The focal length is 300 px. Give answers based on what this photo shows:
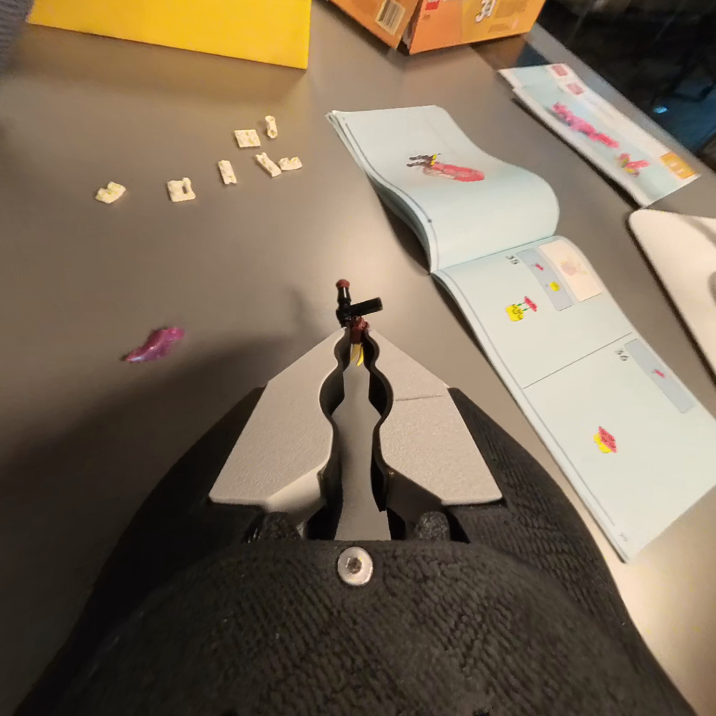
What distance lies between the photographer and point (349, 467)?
0.492 feet

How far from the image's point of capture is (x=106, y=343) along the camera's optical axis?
0.16 metres

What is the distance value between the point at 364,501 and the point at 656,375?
8.61 inches

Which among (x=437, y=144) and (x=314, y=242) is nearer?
(x=314, y=242)

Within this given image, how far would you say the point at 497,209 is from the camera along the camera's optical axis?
8.88 inches

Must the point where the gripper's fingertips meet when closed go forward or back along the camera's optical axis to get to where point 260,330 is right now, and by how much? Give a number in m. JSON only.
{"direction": "forward", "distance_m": 0.021}

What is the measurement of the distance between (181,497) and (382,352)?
7.6 cm

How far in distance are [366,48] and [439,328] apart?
36.6 cm

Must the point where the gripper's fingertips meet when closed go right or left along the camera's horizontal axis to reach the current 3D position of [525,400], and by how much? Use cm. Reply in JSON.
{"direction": "right", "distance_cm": 10.2}

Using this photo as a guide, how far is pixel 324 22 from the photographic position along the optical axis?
13.88 inches

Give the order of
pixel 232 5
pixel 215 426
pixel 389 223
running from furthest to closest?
pixel 232 5, pixel 389 223, pixel 215 426

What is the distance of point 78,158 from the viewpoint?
0.20m

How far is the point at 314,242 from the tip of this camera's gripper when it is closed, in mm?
91

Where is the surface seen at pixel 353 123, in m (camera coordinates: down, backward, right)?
(-0.214, -0.275, -0.004)

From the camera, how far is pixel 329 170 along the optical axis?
244 mm

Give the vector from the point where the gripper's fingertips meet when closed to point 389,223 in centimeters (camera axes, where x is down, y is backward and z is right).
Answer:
(-8.9, -7.6, 2.5)

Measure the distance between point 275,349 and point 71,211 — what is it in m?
0.16

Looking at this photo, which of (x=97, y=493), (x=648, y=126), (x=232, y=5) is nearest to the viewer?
(x=97, y=493)

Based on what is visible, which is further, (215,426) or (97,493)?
(97,493)

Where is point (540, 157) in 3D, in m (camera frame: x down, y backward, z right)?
(-0.203, -0.304, 0.185)

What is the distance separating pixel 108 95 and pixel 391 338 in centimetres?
29.8

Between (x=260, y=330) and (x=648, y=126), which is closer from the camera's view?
(x=260, y=330)

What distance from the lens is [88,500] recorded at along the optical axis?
4.99 inches

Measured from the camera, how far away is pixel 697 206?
0.32m

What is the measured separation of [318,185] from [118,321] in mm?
167

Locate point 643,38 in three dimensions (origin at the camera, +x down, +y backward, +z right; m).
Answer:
(-2.822, -2.657, 2.525)

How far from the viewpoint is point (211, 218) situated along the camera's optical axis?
0.666 ft
